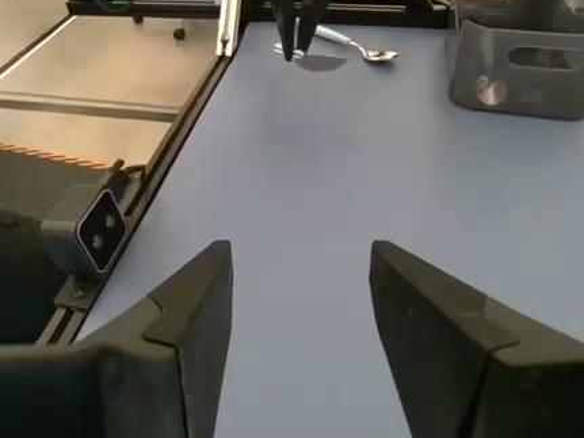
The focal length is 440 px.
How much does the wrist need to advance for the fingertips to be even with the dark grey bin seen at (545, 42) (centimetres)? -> 27.9 centimetres.
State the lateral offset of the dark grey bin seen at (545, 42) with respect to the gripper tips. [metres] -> Right by 0.220 metres.
